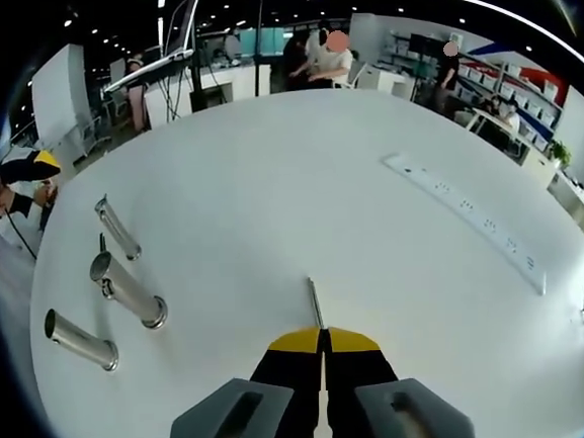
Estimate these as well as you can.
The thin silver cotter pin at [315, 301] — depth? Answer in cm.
14cm
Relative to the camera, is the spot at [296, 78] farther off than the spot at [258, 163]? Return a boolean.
true
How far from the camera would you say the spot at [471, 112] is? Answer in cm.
270cm
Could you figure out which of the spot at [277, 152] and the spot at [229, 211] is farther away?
the spot at [277, 152]
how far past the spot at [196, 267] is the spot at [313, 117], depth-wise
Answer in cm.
25cm
